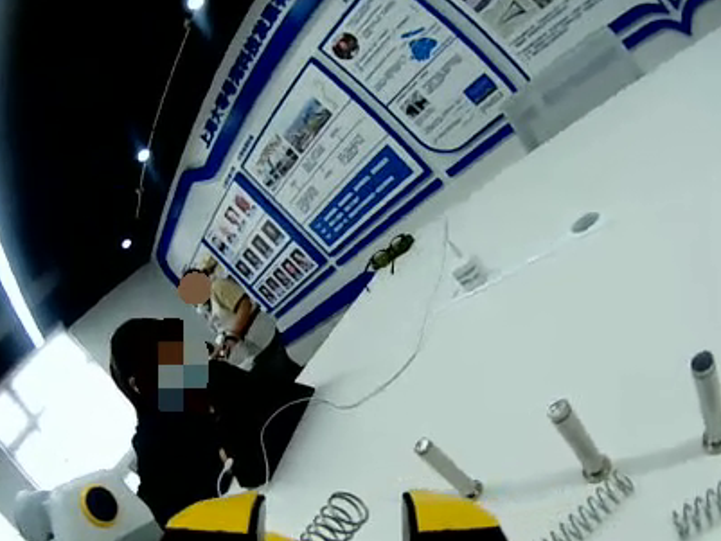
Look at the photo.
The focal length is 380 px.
Out of pixel [462, 358] and pixel [462, 69], the one further from the camera is pixel [462, 69].
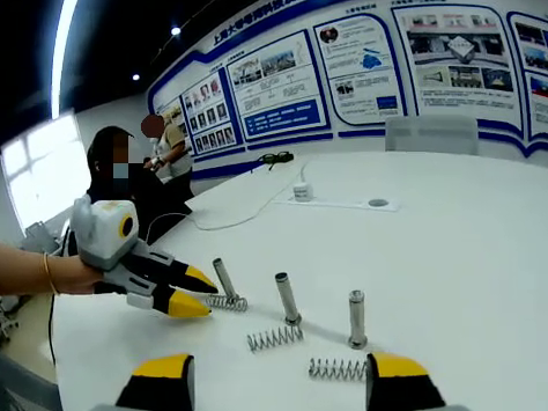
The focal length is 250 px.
Out of pixel [134, 303] and pixel [273, 218], the one further from the camera is pixel [273, 218].
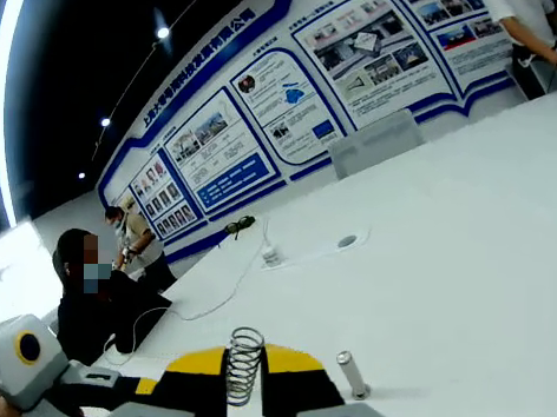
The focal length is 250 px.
Out of pixel [449, 256] and pixel [289, 138], the one further from the camera is pixel [289, 138].
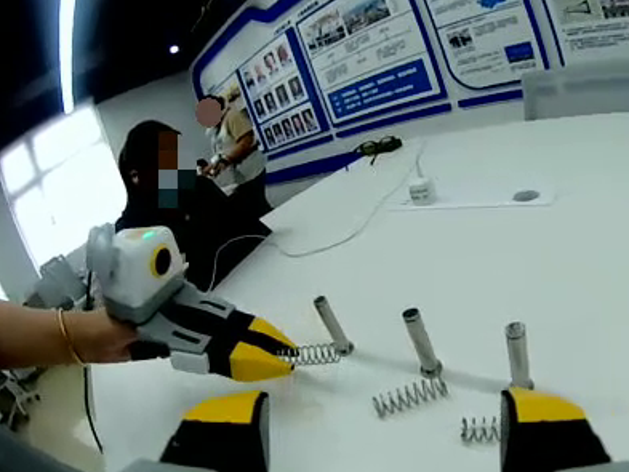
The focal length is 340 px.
Out of pixel [263, 55] and pixel [410, 151], the one further from the camera is pixel [263, 55].
